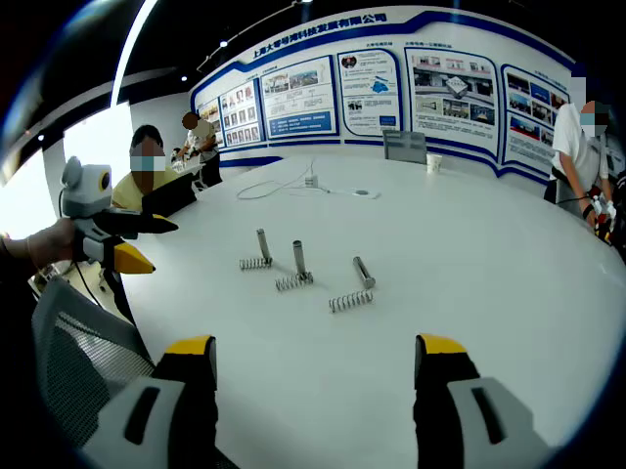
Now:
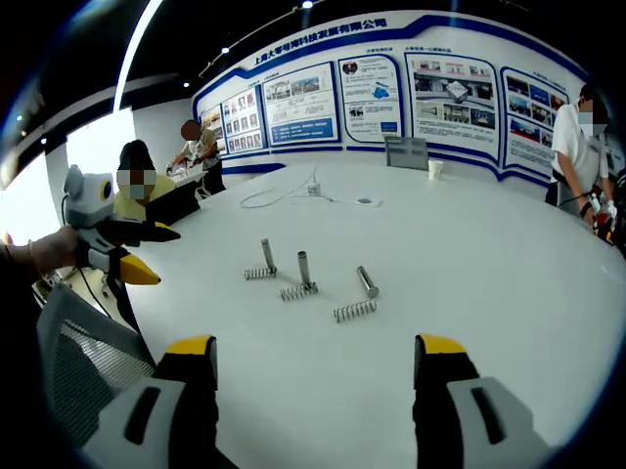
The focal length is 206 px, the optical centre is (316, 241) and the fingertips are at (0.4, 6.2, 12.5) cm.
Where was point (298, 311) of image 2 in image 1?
[294, 302]
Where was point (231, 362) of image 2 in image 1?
[230, 360]
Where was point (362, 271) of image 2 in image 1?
[359, 261]
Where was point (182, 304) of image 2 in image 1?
[178, 295]
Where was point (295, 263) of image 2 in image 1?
[291, 253]
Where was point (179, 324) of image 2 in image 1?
[178, 319]
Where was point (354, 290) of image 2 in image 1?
[350, 280]
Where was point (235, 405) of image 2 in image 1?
[234, 403]
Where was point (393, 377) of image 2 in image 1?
[393, 374]
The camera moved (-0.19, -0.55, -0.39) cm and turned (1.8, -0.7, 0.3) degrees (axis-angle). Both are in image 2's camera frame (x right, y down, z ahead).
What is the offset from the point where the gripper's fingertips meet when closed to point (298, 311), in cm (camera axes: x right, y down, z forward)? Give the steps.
Same point in image 1: (294, 302)
Lens distortion: small
Corrected for the turn = (294, 302) rotated by (-1.8, 0.7, -0.3) degrees = (297, 309)
Parallax in y = 309 - 311 = -2 px, too small to triangulate
Depth by eye ≈ 25.5 cm
Right of the camera ≈ -2.3 cm
Down from the camera ≈ 9.0 cm
From the fingertips = (right, down, depth) - fingertips = (-2.3, 9.0, 25.5) - (0.4, 6.2, 12.5) = (-2.7, 2.8, 13.0) cm
Would the fingertips close on that exact spot? no
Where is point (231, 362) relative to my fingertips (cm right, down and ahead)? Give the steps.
Same point in image 1: (230, 360)
Lens distortion: too large to triangulate
Depth by eye ≈ 18.9 cm
Right of the camera ≈ -9.6 cm
Down from the camera ≈ 13.6 cm
From the fingertips = (right, down, depth) - fingertips = (-9.6, 13.6, 18.9) - (0.4, 6.2, 12.5) = (-10.0, 7.4, 6.4) cm
Would the fingertips close on that exact spot? no
